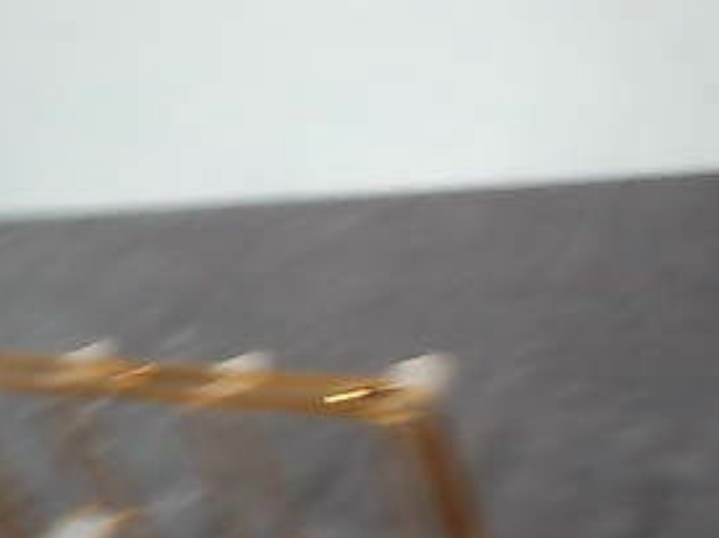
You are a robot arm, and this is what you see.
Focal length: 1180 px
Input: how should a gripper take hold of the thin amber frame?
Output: close gently on one of the straight bars, since the frame looks thin and could bend or slip.
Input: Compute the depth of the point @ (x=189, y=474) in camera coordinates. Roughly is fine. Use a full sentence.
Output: The camera sees the point @ (x=189, y=474) at a depth of 660 mm.
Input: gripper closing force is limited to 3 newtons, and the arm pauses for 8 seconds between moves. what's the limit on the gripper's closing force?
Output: the closing force is limited to 3 newtons.
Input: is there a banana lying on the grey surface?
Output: no, there's no banana in view.
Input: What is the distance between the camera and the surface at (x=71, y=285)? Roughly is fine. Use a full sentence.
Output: Measured from the camera, the surface at (x=71, y=285) is 923 mm away.
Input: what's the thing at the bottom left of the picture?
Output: an amber frame with whitish knobs
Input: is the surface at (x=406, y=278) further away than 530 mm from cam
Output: Yes.
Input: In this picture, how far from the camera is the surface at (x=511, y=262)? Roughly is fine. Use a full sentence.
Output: The surface at (x=511, y=262) lies at roughly 756 mm from the camera.
